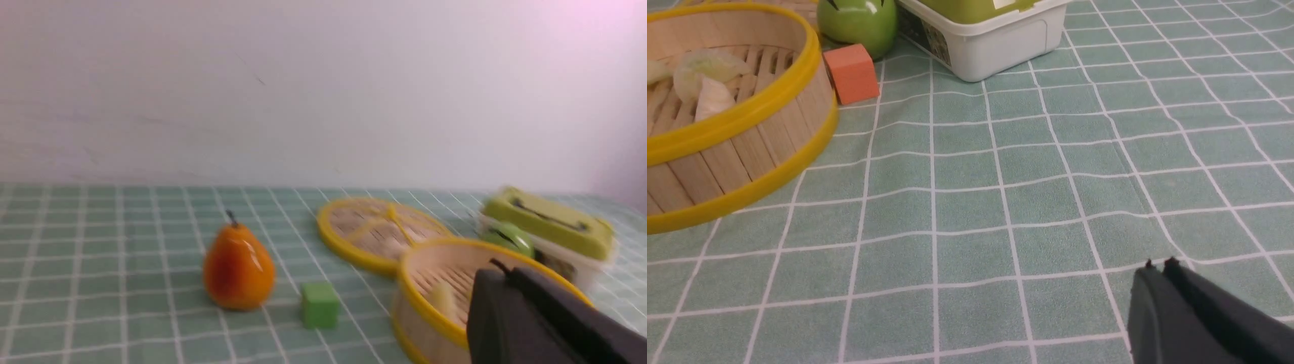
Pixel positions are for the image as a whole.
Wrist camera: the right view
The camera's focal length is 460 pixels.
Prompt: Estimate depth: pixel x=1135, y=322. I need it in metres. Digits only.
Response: 0.101

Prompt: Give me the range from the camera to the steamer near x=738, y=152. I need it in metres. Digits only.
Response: 0.298

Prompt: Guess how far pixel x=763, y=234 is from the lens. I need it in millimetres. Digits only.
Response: 299

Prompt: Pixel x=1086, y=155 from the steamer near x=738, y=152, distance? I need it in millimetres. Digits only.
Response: 238

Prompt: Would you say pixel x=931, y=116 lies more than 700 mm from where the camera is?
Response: no

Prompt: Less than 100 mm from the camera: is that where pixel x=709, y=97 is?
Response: no

